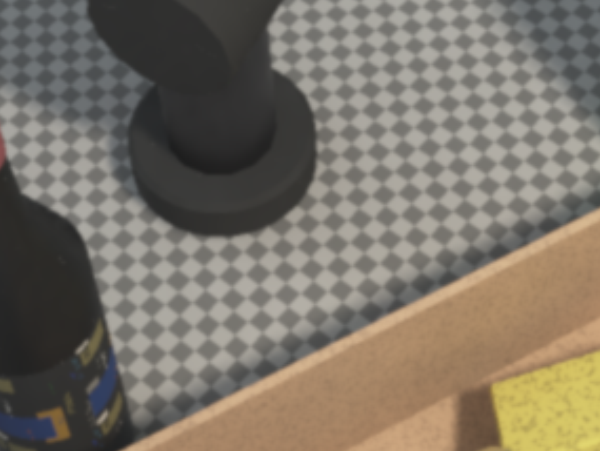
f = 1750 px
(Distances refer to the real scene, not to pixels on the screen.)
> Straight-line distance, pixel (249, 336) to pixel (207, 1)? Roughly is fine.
Straight line: 9 inches.
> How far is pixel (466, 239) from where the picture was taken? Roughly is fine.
Estimated at 41 inches.
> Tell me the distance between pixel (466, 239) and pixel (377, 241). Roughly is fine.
About 2 inches, straight-line.
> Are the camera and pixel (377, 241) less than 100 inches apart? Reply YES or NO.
YES
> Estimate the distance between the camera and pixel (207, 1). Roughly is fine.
Roughly 35 inches from the viewpoint.
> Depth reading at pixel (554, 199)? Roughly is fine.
The camera is 42 inches from pixel (554, 199).
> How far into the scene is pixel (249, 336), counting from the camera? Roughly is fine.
I'd estimate 40 inches.
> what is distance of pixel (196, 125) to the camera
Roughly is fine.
About 39 inches from the camera.
